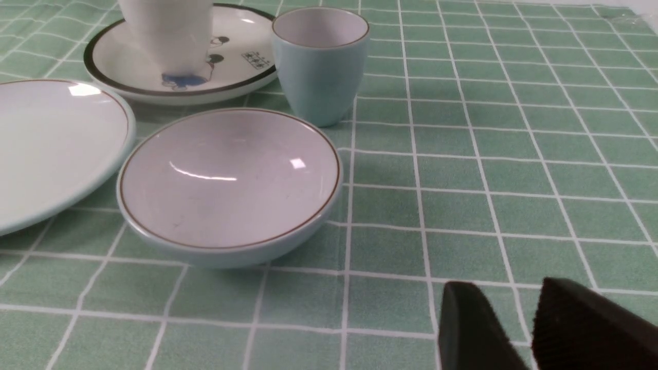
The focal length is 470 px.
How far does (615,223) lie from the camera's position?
0.313m

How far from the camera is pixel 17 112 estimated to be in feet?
1.237

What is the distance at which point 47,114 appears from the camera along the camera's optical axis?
1.238ft

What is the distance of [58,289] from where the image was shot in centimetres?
26.5

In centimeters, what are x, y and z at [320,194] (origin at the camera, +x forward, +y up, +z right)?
(28.4, 0.0, -1.1)

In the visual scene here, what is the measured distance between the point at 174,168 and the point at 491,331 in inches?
10.26

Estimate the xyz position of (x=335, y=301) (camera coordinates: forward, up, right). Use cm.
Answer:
(26.3, -6.1, -0.1)

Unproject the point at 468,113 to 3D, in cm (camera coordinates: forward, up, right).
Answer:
(40.7, 7.0, 11.3)

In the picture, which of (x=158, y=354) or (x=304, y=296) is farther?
(x=304, y=296)

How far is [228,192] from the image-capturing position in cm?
32.4

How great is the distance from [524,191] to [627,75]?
230 mm

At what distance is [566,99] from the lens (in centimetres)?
42.6

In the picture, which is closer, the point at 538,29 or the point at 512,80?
the point at 512,80

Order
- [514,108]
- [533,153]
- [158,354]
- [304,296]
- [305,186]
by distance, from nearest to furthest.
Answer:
[158,354] → [304,296] → [305,186] → [533,153] → [514,108]

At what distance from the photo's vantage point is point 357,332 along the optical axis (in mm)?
249

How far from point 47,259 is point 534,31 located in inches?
20.45

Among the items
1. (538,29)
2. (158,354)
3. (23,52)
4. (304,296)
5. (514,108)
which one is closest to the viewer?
(158,354)

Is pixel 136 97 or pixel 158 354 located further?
pixel 136 97

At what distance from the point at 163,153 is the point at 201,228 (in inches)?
2.12

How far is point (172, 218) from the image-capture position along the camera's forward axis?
11.48 inches

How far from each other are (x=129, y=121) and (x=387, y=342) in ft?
0.817

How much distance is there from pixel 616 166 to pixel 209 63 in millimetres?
361

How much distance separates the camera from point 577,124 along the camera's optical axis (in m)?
0.398
